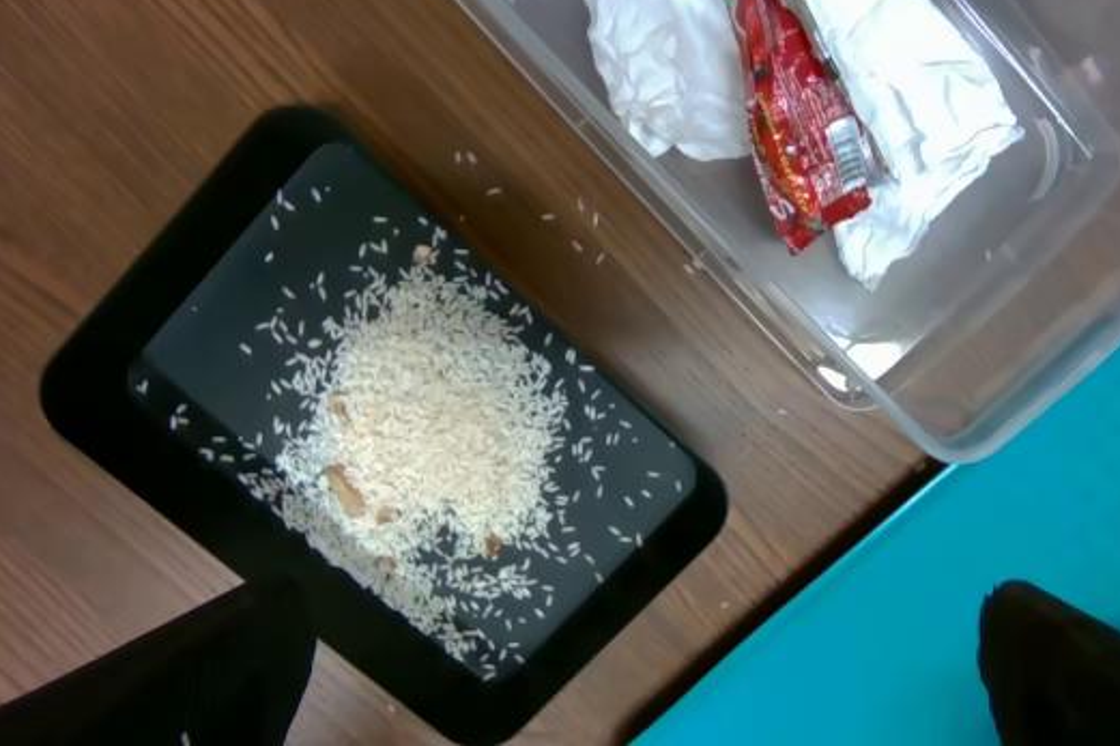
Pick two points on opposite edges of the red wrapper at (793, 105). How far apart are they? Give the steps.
True size ≈ 4.3 cm
Endpoints: (748, 115), (843, 96)
Size in the image = √((843 - 748)² + (115 - 96)²) = 97 px
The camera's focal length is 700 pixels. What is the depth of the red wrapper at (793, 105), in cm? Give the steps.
Depth = focal length × true size / size in the image = 700 × 4.3 / 97 = 31.0 cm
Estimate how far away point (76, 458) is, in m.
0.347
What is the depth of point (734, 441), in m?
0.366
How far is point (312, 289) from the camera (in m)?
0.338
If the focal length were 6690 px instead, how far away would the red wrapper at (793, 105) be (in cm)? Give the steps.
Depth = focal length × true size / size in the image = 6690 × 4.3 / 97 = 296.6 cm
